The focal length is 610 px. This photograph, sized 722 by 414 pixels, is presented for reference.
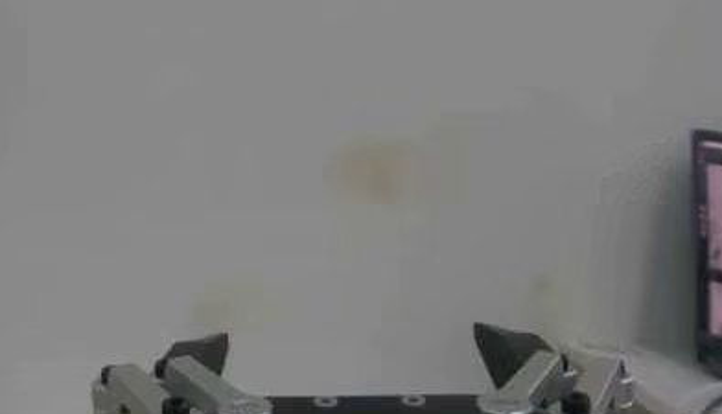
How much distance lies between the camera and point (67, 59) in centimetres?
61.3

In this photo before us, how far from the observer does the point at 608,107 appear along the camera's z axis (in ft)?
2.341

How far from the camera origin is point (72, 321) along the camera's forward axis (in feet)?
2.029

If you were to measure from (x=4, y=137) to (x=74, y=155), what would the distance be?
74 mm

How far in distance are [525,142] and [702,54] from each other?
24.4 cm

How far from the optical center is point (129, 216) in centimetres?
62.6

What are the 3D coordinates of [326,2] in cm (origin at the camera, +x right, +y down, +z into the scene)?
(-3.8, -22.2, 65.5)

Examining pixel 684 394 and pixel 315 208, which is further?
pixel 315 208

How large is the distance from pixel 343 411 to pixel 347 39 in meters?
0.551

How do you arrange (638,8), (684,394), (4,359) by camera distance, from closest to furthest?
(684,394), (4,359), (638,8)

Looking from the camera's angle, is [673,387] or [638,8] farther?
[638,8]

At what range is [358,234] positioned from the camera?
0.667m

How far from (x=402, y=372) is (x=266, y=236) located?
8.46 inches

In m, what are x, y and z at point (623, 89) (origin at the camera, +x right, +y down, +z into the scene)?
(0.302, -0.136, 0.716)

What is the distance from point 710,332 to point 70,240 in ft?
2.203

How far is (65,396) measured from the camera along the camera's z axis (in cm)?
61.8

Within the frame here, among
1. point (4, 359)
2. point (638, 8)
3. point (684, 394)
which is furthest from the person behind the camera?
point (638, 8)

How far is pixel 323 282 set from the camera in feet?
2.173

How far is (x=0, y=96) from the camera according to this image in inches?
23.74

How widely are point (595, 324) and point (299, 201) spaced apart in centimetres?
37.4

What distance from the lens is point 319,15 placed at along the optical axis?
65.4 cm

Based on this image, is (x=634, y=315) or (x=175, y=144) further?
(x=634, y=315)

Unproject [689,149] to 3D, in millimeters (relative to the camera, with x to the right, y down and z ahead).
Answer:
(387, -67, 735)
